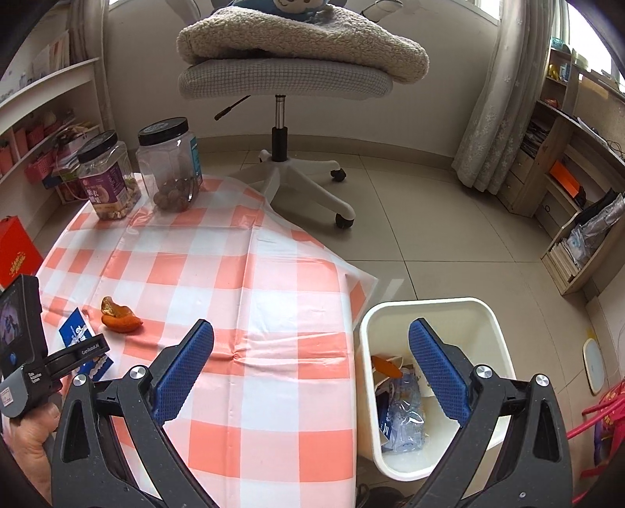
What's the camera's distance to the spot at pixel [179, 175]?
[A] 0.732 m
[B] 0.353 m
[B] 0.353 m

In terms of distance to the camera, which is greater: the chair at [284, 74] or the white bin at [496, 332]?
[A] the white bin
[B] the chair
[B] the chair

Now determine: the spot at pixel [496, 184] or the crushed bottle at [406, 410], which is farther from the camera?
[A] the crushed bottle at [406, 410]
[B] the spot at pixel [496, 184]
[B] the spot at pixel [496, 184]

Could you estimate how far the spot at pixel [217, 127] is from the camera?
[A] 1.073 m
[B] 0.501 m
[A] 1.073 m

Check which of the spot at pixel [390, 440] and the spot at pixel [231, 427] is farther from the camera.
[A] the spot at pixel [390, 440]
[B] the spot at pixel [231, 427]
[A] the spot at pixel [390, 440]

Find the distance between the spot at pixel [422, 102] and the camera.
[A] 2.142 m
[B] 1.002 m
[B] 1.002 m

